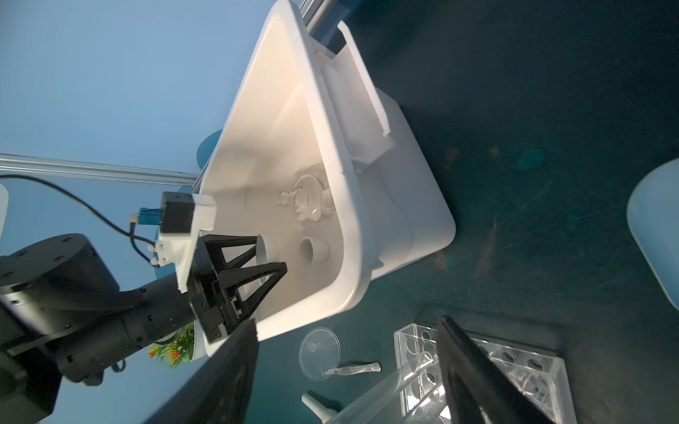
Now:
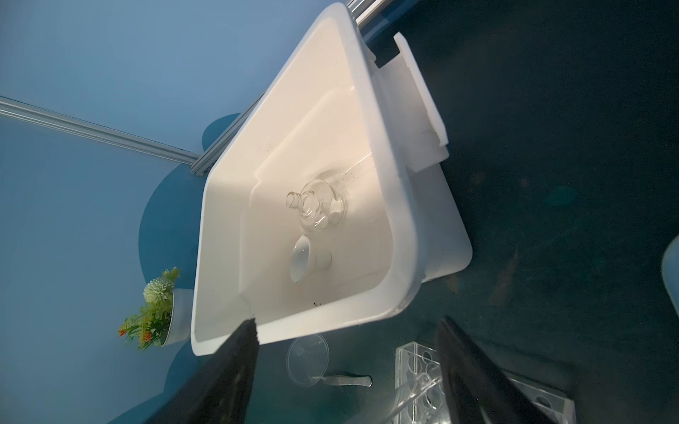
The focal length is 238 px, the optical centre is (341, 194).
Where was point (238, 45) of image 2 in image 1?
[209, 63]
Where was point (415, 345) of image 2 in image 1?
[414, 326]
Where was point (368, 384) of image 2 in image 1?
[378, 369]
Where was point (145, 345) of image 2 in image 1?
[175, 363]
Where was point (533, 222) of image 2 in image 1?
[508, 189]
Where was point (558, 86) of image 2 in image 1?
[516, 47]
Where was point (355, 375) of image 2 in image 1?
[365, 362]
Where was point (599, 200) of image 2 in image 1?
[567, 157]
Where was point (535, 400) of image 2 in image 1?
[527, 363]
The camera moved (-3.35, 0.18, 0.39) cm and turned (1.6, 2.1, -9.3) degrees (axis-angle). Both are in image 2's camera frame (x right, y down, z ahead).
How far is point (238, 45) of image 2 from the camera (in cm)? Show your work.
Match in image 1: (209, 63)
Lens distortion: small, but non-square pixels can throw off triangulation
Estimated depth ≈ 44.1 cm
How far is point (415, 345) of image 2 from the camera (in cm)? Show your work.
Match in image 1: (414, 326)
Lens distortion: small, but non-square pixels can throw off triangulation
Estimated depth ≈ 26.4 cm
